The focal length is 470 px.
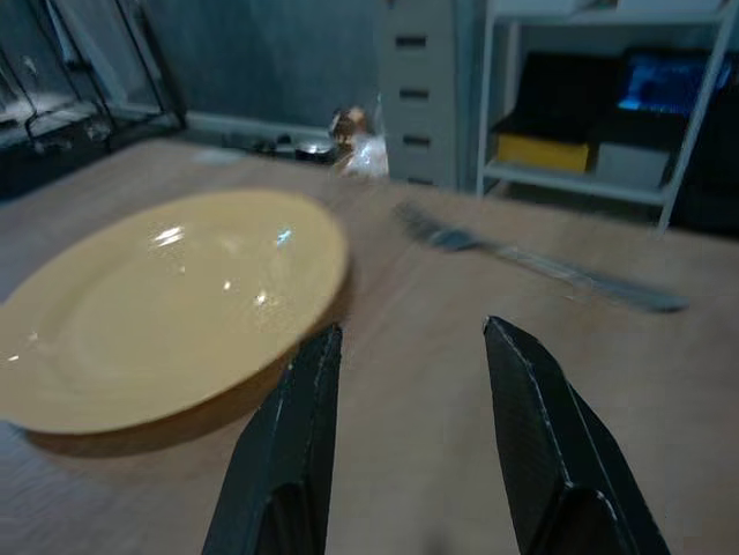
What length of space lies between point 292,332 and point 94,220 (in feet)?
0.787

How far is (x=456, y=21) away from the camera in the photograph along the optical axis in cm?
118.8

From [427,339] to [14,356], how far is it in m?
0.199

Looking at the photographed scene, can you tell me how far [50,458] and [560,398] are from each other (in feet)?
0.674

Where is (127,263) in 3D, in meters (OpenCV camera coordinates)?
(-0.151, -0.008, 0.286)

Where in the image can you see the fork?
[543,265]

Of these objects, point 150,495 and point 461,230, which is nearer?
point 150,495

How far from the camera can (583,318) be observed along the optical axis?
8.41 inches

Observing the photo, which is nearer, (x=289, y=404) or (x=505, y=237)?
(x=289, y=404)

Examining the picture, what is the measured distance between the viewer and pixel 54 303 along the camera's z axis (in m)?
0.258

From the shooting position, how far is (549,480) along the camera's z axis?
68 mm

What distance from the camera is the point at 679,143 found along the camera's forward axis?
46.56 inches

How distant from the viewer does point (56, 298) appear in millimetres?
260

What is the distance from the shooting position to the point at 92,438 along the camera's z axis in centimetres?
19.3

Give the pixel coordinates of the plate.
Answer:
(161, 301)

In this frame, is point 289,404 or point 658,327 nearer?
point 289,404

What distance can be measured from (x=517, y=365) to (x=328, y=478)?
38mm

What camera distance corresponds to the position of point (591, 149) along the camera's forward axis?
1.282 meters

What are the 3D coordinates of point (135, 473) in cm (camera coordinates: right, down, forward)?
(-9.1, 7.5, 17.8)
